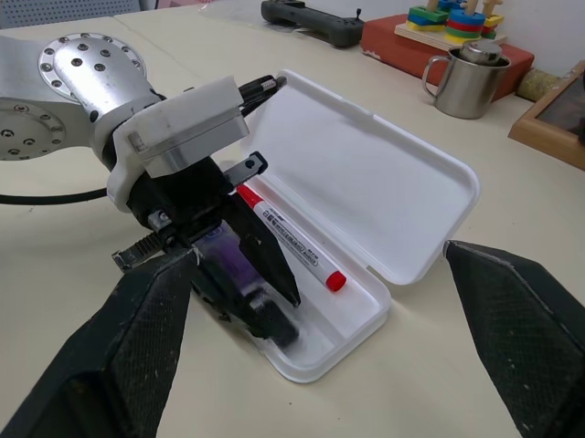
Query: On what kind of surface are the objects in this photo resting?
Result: The objects are resting on a smooth, cream-coloured tabletop.
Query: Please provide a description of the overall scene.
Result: A robotic arm with a silver and white body and black fingers reaches over an open white case that contains a red-capped marker, with dark gripper jaws visible at both sides of the view. Behind the case, a metal mug stands near a red box bearing colourful stacked rings on pegs. A dark device and a wooden-framed object are also visible towards the edges of the pale table.
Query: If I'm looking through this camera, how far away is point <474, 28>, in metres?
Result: 0.497
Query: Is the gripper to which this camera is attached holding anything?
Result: No, the dark jaws at the left and right edges of the photo are apart, with nothing held between them.
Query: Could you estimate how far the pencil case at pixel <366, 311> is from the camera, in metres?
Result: 0.237
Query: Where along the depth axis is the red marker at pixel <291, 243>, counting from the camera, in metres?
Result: 0.270
